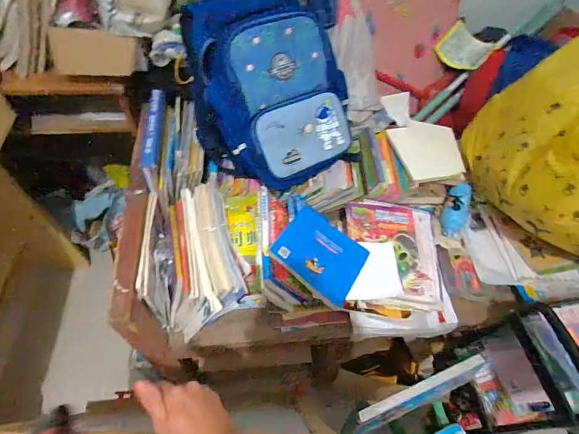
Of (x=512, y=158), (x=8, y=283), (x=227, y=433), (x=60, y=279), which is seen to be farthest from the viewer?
(x=60, y=279)

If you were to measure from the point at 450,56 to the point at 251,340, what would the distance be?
3.807 ft

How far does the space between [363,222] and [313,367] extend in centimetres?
40.1

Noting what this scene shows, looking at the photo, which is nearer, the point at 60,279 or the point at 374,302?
the point at 374,302

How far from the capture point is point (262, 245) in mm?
743

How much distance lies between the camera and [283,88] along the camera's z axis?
0.759 meters

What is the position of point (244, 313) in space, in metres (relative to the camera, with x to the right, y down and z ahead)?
(-0.105, 0.227, 0.827)

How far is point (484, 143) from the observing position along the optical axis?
3.055 ft

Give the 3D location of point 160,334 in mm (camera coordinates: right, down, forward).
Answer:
(-278, 254, 756)

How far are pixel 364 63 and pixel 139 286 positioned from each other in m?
0.783

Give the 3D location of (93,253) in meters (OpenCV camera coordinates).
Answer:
(-0.749, 0.139, 1.333)

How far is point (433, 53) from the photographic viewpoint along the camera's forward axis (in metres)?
1.185

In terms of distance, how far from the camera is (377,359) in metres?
1.012

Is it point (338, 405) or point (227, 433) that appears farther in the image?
point (338, 405)

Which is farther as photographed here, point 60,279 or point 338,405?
point 60,279

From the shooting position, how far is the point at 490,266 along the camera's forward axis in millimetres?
926

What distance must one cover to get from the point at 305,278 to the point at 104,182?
1.017m

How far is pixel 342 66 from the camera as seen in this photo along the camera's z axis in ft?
3.018

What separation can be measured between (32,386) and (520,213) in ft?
4.946

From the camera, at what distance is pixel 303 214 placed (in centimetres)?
81.2

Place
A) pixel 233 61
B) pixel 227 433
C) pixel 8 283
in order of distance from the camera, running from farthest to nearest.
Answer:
pixel 8 283 → pixel 233 61 → pixel 227 433

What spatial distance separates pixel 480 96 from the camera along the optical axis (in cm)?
108.3

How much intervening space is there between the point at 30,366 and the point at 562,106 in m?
1.648
